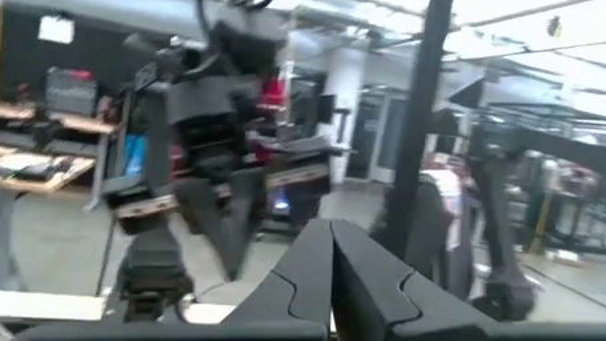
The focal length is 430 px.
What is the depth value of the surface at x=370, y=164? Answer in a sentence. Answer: The surface at x=370, y=164 lies at roughly 487.6 cm from the camera.
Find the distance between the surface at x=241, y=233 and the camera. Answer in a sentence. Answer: The camera sees the surface at x=241, y=233 at a depth of 31.1 cm.
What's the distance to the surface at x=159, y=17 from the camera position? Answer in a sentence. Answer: Looking through the camera, the surface at x=159, y=17 is about 444.1 cm away.
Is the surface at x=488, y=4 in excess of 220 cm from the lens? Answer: yep
